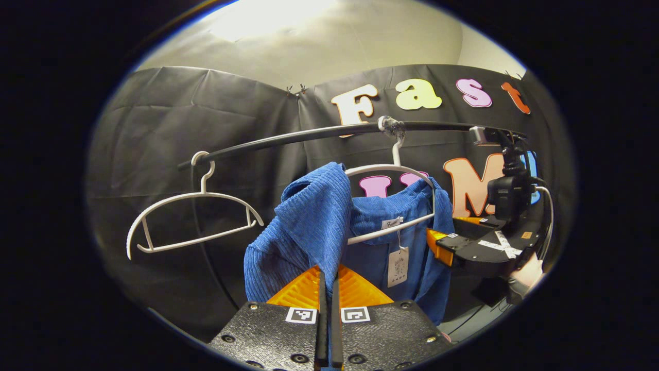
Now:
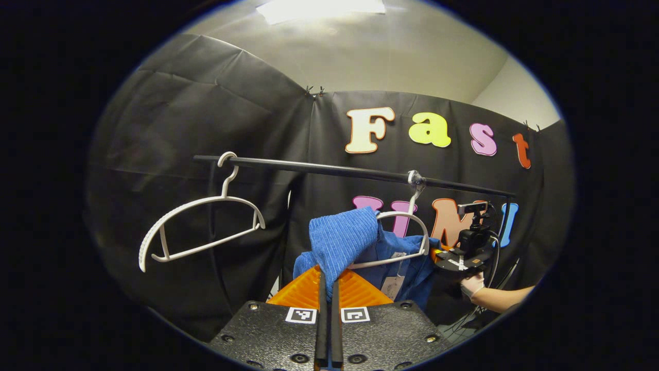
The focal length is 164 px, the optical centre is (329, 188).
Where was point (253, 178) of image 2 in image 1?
[254, 183]
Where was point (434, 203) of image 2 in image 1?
[446, 166]
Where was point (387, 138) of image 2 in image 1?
[377, 113]
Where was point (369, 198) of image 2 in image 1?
[376, 178]
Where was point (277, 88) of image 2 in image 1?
[255, 95]
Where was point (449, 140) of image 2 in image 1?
[439, 100]
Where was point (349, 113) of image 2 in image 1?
[333, 100]
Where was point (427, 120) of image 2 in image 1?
[411, 87]
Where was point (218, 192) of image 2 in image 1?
[199, 190]
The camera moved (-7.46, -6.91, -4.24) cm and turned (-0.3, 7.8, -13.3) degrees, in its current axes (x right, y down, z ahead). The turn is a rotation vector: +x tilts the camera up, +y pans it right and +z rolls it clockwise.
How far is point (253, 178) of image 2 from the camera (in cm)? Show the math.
Match in image 1: (254, 183)
Lens distortion: small
Without the rotation = (254, 183) rotated by (0.3, -7.8, 13.3) degrees = (229, 161)
Shift in x = 229 - 253 = -24 px
Pixels from centre = 229 - 329 = -100 px
Depth = (focal length × move right - pixels from centre × move ahead) / shift = (164 × (-7.46) - (-100) × (-4.24)) / (-24) = (-1223.44 - 424) / (-24) = -1647.44 / (-24) = 68.6 cm
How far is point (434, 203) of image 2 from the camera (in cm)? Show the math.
Match in image 1: (446, 166)
Lens distortion: too large to triangulate
Depth ≈ 61.2 cm
